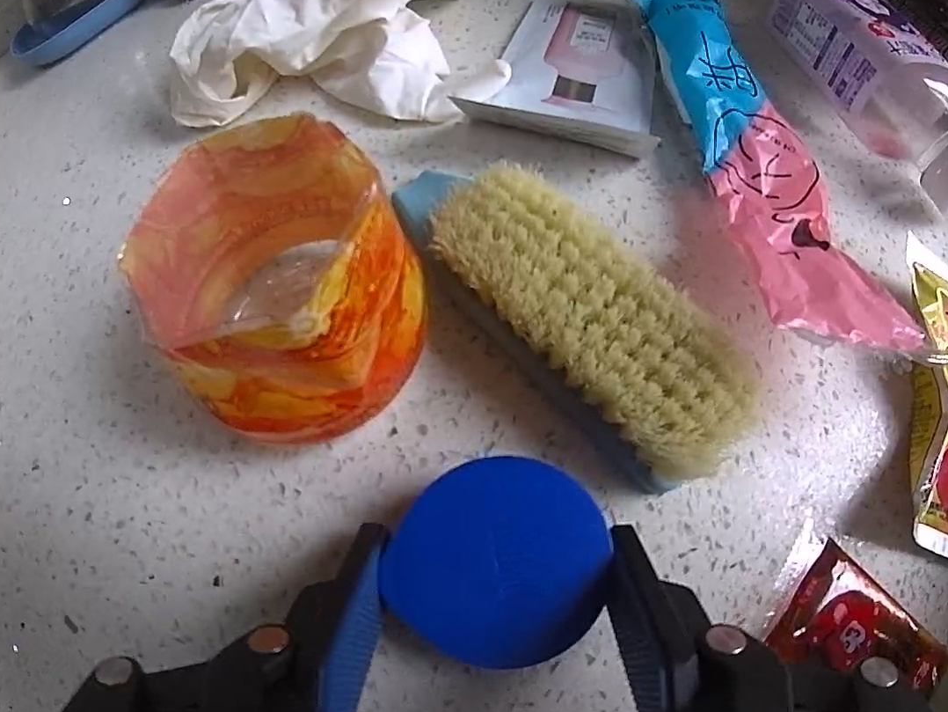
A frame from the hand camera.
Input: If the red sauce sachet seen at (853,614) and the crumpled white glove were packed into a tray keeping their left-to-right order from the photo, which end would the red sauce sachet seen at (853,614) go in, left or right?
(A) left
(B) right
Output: B
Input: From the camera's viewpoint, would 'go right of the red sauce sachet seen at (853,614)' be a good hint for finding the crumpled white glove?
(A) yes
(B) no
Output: B
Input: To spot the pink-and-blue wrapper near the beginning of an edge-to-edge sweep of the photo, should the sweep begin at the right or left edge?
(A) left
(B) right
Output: B
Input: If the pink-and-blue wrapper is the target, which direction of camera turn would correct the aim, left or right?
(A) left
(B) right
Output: B
